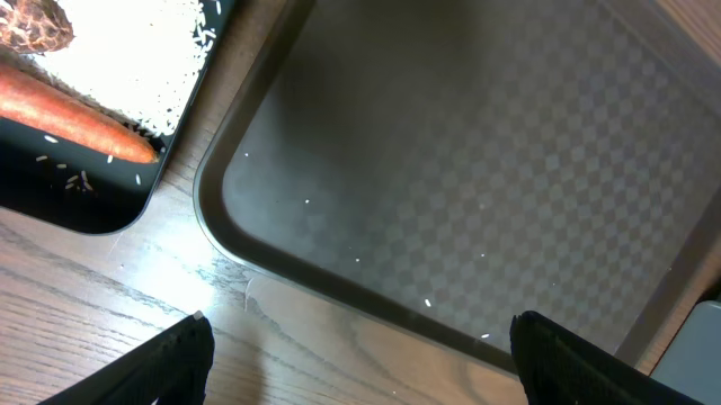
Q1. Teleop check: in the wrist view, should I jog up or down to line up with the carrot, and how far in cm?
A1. up: 3.6 centimetres

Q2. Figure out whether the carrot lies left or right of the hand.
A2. left

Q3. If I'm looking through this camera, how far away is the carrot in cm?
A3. 18.2 centimetres

